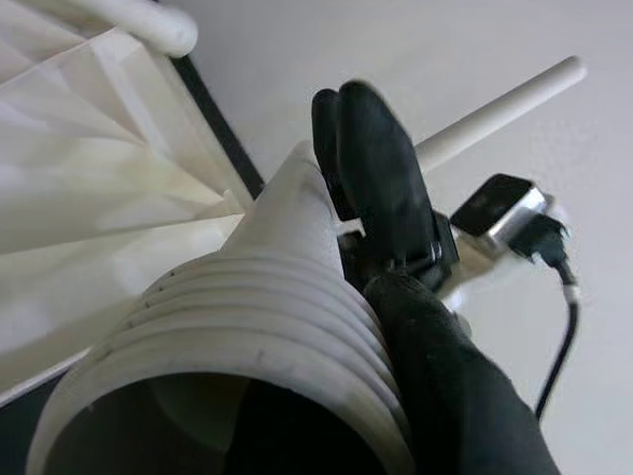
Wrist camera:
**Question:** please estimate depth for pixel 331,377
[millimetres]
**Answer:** about 60 millimetres

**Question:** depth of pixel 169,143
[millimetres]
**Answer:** about 396 millimetres

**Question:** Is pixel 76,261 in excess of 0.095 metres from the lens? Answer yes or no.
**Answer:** yes

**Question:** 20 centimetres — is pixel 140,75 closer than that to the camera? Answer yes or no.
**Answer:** no

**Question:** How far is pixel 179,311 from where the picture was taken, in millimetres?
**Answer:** about 71 millimetres

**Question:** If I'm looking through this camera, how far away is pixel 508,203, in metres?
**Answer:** about 0.232 metres

